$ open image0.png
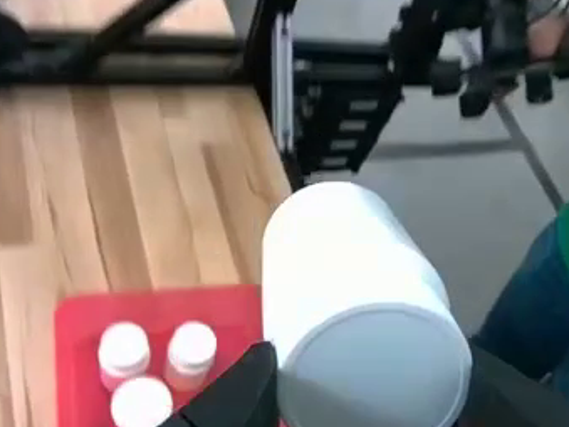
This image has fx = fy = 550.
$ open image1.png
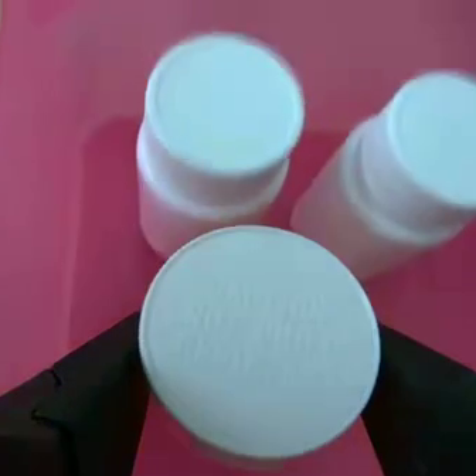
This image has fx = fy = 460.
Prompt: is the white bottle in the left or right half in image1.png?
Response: right

